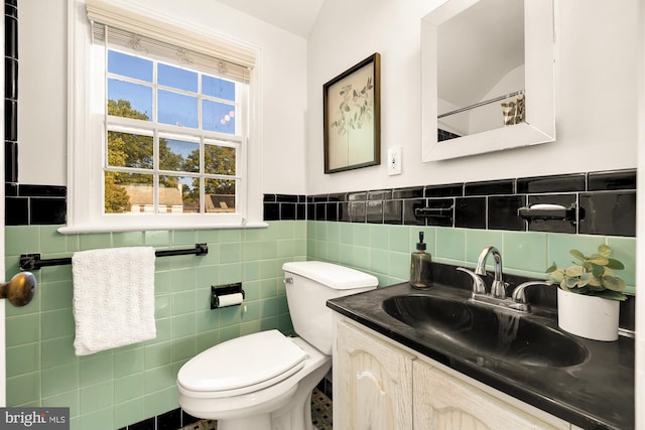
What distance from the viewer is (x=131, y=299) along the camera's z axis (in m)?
1.32

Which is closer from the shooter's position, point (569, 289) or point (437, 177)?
point (569, 289)

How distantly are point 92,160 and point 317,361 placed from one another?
4.58 ft

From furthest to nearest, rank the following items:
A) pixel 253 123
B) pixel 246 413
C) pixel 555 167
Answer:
pixel 253 123 → pixel 246 413 → pixel 555 167

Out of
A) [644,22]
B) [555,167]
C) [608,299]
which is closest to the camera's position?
[644,22]

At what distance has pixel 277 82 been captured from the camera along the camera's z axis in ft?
6.05

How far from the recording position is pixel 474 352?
635mm

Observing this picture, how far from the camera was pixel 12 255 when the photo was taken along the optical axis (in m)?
1.16

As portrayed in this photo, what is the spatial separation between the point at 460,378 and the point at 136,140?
1.69m

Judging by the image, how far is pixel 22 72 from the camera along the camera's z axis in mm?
1177

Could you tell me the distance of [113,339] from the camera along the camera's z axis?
49.8 inches

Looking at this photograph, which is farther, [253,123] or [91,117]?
[253,123]

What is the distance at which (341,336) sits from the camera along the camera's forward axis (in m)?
0.98

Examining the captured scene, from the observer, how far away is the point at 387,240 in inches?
54.4

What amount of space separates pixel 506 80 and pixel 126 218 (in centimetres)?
172

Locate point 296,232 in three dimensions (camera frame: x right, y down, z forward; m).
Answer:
(-0.17, 0.11, 1.92)

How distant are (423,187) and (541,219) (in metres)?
0.44

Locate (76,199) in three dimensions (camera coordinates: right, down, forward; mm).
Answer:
(-1096, -67, 1271)

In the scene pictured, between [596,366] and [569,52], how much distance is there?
2.72 feet

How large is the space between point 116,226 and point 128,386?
30.6 inches

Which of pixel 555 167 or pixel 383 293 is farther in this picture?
pixel 383 293

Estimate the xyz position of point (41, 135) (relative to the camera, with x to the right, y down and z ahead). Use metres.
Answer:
(-1.20, -0.34, 1.22)

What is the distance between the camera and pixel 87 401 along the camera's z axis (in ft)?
4.25
